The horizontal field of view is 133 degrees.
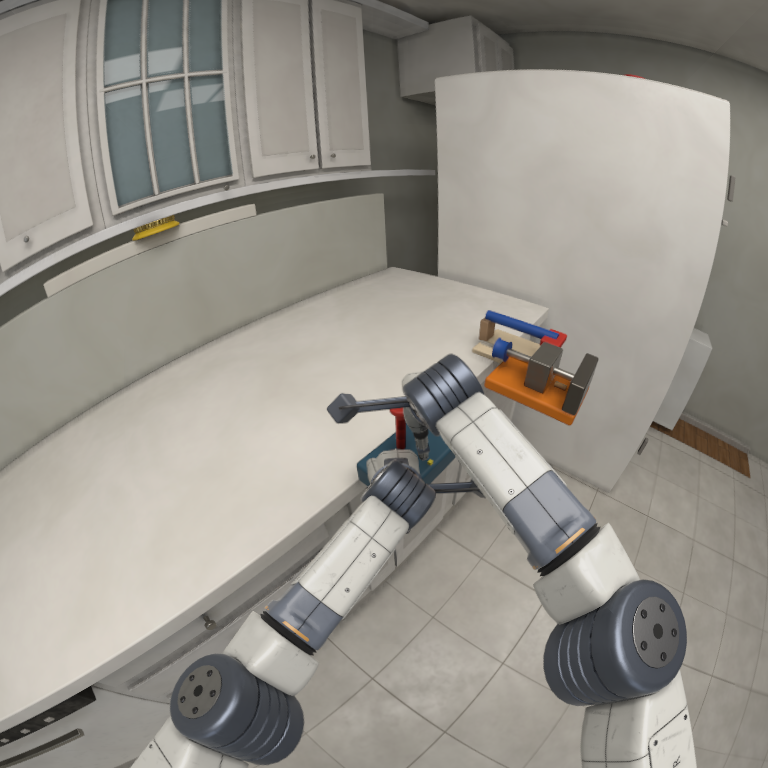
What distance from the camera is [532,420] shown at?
5.569ft

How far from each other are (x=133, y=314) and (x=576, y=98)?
71.44 inches

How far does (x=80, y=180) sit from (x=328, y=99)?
113.1cm

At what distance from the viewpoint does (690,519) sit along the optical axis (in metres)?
1.22

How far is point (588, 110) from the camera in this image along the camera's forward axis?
2.524ft

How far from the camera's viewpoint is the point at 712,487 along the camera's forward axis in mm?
1336

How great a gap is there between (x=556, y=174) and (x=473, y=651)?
1924mm

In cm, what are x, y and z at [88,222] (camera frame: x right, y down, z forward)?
(-100.7, -55.0, 71.1)

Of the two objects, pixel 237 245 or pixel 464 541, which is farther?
pixel 464 541

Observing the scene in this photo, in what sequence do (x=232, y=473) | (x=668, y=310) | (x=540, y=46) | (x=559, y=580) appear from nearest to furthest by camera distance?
(x=559, y=580)
(x=232, y=473)
(x=668, y=310)
(x=540, y=46)

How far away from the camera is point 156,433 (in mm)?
770

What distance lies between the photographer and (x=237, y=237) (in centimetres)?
109.8

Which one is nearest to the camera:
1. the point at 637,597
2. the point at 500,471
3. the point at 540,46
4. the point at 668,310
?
the point at 637,597

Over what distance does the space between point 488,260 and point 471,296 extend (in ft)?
0.75

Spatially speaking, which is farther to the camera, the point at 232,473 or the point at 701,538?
the point at 701,538

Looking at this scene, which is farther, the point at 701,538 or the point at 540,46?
the point at 540,46

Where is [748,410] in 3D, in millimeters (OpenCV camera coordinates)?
(2739, 199, 1389)

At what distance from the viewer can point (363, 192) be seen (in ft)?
6.28

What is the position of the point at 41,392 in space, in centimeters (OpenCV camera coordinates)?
(-117.3, 2.9, 69.9)

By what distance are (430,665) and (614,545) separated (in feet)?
4.10

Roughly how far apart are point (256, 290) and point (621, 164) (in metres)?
1.53

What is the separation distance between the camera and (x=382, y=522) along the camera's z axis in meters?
0.28

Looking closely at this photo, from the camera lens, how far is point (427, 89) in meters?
1.56
